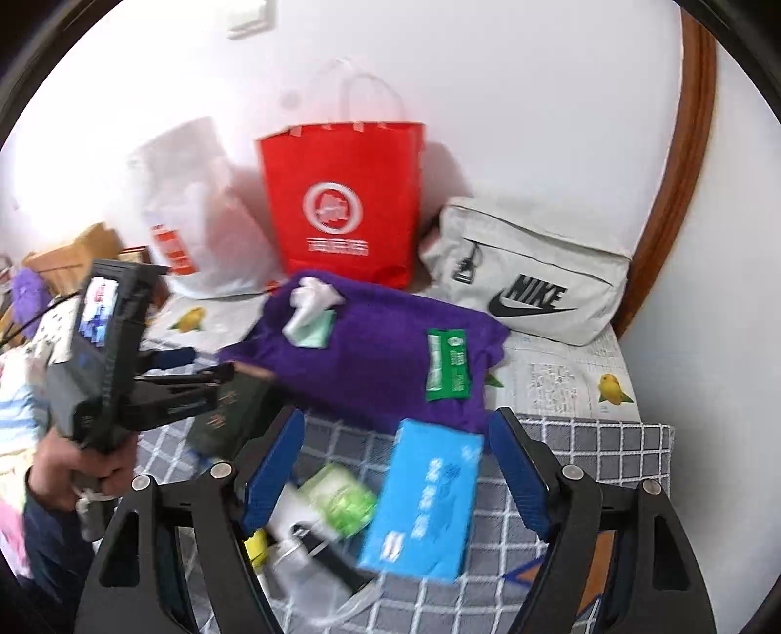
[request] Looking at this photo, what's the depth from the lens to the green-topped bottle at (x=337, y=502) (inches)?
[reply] Roughly 10.7in
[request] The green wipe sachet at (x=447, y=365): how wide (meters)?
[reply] Roughly 0.054m
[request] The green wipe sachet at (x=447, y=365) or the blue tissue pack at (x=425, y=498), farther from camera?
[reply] The green wipe sachet
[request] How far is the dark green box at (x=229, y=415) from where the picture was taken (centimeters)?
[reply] Roughly 28.6cm
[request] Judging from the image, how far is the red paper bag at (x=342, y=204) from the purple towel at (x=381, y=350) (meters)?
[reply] Roughly 0.219m
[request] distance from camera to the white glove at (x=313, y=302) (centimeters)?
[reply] Roughly 42.7cm
